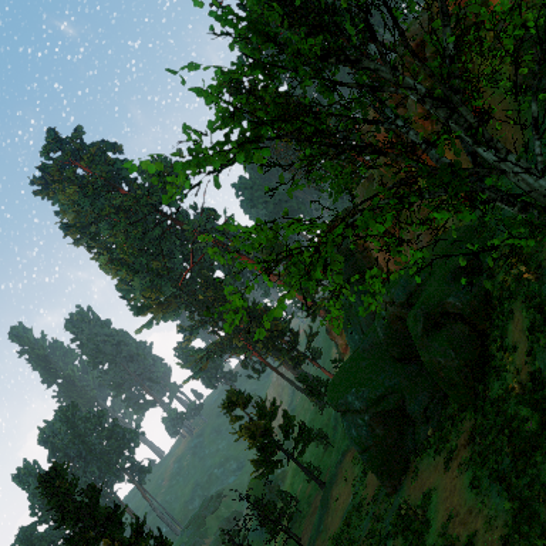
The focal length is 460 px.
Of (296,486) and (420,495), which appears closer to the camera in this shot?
(420,495)

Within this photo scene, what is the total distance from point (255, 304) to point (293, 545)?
2972 centimetres

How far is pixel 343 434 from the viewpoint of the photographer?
4286cm

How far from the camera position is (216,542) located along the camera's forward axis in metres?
86.1

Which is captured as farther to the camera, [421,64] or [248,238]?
[421,64]

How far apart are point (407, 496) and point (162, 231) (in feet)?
202

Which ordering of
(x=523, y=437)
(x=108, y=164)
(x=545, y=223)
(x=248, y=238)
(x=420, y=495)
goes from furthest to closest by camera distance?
1. (x=108, y=164)
2. (x=420, y=495)
3. (x=523, y=437)
4. (x=545, y=223)
5. (x=248, y=238)

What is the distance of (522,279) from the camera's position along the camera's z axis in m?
14.7

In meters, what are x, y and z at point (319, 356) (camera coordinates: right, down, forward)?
(7.08, 11.67, 69.36)

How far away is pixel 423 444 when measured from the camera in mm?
22098

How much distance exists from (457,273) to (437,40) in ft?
52.9

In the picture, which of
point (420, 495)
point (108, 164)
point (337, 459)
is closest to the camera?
point (420, 495)

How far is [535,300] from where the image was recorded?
13387 millimetres

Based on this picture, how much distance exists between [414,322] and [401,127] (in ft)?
46.7

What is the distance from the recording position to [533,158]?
1656 centimetres

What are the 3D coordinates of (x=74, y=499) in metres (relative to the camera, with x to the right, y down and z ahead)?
(-18.40, 20.75, 48.87)

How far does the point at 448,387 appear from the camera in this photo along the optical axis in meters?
18.6

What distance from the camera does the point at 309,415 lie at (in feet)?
247

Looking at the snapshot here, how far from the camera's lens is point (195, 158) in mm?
5016

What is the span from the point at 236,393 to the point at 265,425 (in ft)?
14.5

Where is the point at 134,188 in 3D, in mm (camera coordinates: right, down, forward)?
(-23818, -15216, 80048)

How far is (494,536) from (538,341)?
5.19m

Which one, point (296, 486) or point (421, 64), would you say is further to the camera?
point (296, 486)
